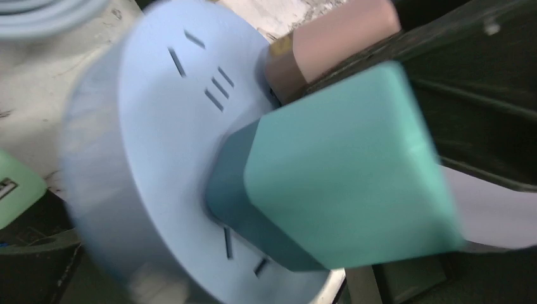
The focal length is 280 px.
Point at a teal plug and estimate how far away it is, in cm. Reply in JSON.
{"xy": [342, 177], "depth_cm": 4.7}
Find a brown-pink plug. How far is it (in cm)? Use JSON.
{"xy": [329, 42], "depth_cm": 8.6}
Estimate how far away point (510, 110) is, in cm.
7.4
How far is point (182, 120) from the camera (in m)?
0.061
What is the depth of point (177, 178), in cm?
5.5
